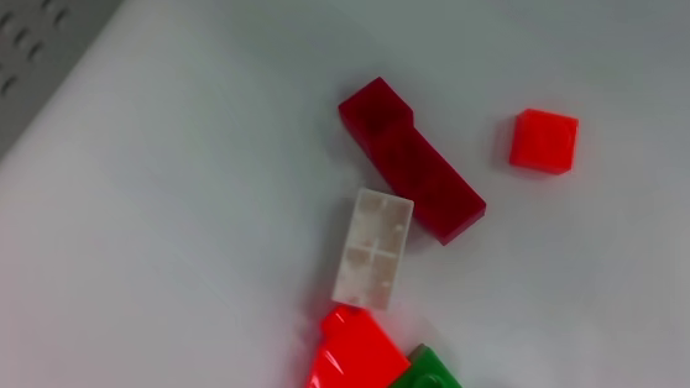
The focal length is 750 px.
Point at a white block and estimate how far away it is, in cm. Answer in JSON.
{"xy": [375, 247], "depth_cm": 20.6}
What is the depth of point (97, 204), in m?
0.213
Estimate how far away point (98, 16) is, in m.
0.206
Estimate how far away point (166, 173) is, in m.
0.216
